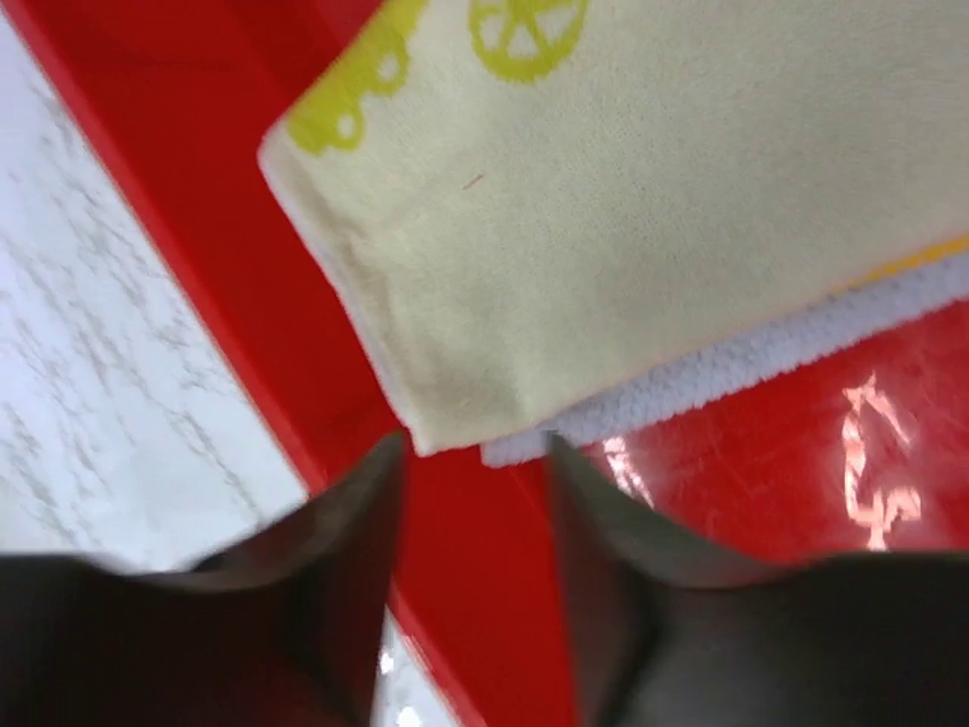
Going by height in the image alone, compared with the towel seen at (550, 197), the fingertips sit lower.
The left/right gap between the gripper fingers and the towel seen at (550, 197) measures 22 mm right.
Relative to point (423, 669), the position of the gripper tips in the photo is higher.
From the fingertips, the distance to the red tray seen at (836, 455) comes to 115 mm.
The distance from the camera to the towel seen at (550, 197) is 166 mm.
